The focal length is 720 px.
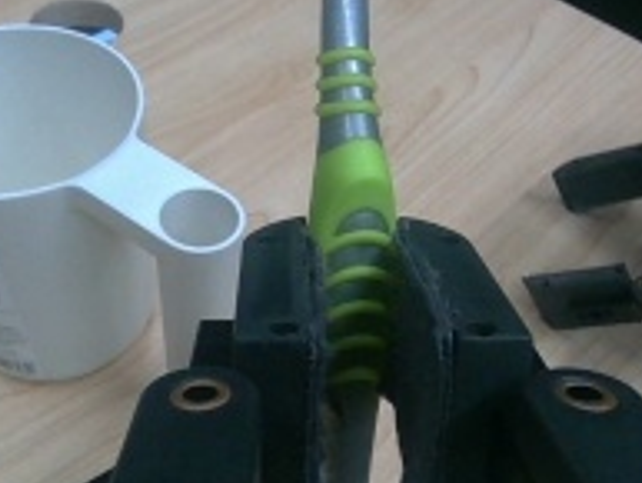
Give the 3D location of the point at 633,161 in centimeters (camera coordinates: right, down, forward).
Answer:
(13.3, -3.4, 31.7)

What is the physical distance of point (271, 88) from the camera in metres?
0.375

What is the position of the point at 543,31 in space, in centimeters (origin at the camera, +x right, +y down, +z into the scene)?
(13.4, -12.6, 44.7)

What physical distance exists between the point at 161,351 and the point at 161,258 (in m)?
0.094

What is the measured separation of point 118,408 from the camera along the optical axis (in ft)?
0.812

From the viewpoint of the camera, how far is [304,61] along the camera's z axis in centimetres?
39.5

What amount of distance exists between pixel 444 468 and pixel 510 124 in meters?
0.323

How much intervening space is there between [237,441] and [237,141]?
0.947ft

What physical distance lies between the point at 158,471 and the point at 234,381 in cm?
1.5

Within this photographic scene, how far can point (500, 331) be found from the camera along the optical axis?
0.262 feet

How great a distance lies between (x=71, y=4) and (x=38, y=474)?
0.278 meters

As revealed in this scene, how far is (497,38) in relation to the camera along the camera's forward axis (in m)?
0.434

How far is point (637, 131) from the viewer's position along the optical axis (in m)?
0.395

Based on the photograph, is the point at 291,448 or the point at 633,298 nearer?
the point at 291,448

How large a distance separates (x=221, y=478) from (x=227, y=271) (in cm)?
12.6

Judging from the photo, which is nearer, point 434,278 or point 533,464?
point 533,464

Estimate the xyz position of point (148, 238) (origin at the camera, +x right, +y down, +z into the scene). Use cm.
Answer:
(-4.4, -0.1, 17.9)

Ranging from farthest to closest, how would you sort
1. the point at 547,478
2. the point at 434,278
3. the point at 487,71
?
the point at 487,71, the point at 434,278, the point at 547,478

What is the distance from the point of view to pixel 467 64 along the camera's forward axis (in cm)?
41.2

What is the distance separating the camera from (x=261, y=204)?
1.049 feet

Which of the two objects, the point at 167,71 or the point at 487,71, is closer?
the point at 167,71

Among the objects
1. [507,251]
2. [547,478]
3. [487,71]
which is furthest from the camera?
[487,71]

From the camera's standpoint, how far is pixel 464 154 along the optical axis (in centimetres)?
36.1
